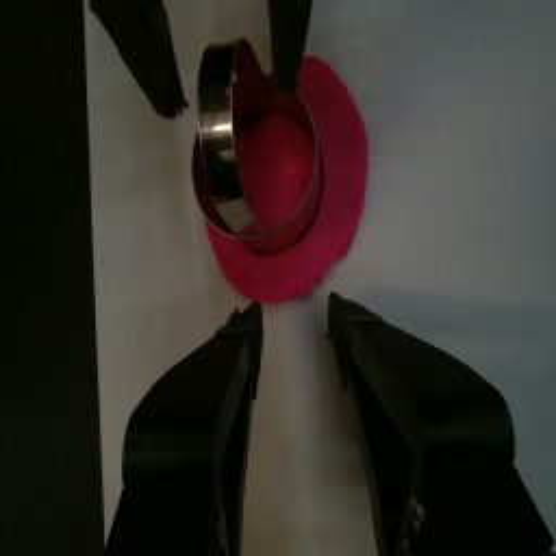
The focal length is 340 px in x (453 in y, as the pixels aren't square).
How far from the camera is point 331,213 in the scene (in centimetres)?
16.6

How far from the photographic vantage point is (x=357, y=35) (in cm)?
18.3

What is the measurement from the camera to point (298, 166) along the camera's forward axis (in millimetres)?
165

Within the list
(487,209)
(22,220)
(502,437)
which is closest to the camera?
(502,437)

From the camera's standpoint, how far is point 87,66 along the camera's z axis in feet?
0.729

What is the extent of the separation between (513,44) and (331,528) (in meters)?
0.197

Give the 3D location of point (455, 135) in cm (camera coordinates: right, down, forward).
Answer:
(8.9, -5.3, 16.7)

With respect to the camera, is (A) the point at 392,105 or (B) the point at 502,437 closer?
(B) the point at 502,437

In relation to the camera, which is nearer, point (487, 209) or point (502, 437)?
point (502, 437)

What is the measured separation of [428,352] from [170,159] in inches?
6.53

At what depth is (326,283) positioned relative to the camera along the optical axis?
0.565 ft

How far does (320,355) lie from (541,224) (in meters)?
0.111

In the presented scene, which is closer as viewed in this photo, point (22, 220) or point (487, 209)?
point (487, 209)

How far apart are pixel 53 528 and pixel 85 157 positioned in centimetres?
16.7

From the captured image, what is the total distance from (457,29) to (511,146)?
53 mm

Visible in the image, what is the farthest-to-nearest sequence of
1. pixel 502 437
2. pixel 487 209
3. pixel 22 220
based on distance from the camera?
pixel 22 220
pixel 487 209
pixel 502 437

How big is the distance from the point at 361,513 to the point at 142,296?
5.66 inches

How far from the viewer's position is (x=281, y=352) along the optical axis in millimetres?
175

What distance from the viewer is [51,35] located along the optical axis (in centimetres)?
23.2

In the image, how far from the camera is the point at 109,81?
0.217 m

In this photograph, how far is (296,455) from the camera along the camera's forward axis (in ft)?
0.550

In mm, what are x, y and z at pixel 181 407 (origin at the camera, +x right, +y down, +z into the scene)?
(-21, 22, 76)

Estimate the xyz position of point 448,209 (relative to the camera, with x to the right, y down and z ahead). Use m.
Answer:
(0.084, -0.025, 0.164)
